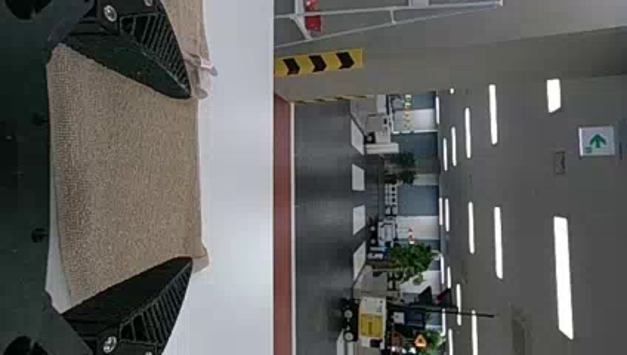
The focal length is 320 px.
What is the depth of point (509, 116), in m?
5.06
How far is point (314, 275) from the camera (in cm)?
390.7
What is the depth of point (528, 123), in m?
4.30
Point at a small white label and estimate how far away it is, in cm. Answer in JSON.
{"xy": [598, 144], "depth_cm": 249.8}
